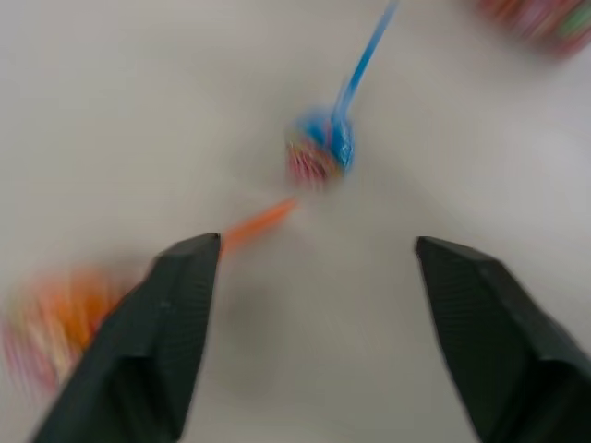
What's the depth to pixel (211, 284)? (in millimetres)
95 mm.
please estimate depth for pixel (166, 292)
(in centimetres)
6.8 cm.
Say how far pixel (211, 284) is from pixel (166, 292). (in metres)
0.027 m.
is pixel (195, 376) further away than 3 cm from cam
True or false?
True.
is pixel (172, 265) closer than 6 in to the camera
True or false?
True.
